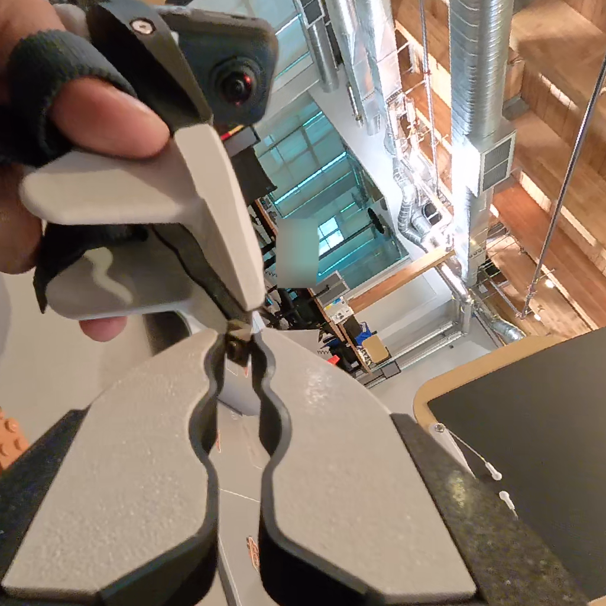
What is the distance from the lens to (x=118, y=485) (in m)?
0.071

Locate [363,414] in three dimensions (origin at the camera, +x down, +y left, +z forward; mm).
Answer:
(24, -11, 96)

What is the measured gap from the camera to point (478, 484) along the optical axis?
8.1cm

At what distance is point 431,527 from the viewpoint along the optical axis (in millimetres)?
72

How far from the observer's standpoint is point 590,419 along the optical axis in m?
0.671

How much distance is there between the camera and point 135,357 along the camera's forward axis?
0.321 meters

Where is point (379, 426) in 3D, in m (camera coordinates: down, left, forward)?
(0.025, -0.014, 0.093)

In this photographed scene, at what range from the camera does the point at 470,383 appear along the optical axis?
0.708 meters

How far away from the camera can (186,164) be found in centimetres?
14.0

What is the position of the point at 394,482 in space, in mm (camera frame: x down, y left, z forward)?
(31, -15, 80)

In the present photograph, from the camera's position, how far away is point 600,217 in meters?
4.792

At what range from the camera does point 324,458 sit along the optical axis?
0.271 feet
